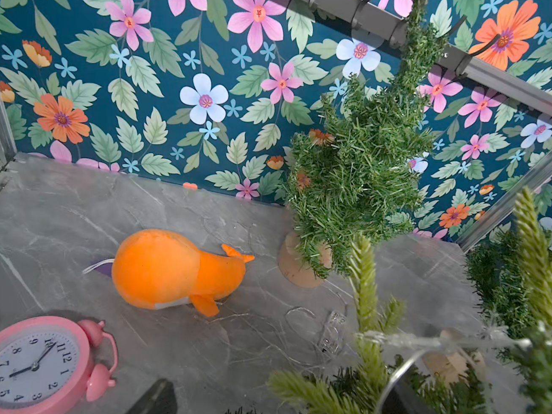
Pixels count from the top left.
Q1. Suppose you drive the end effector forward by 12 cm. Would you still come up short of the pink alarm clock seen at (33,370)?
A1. Yes.

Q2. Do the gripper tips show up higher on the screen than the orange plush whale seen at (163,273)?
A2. No.

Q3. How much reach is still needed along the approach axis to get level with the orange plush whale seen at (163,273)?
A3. 0.253 m.

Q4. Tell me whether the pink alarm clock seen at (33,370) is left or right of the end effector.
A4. Left.

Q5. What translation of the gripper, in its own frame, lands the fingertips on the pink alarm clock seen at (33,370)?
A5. 0.274 m left; 0.180 m down; 0.150 m forward.

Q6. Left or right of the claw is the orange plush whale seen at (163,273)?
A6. Left.

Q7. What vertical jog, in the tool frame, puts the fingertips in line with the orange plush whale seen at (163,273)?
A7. 0.132 m down.

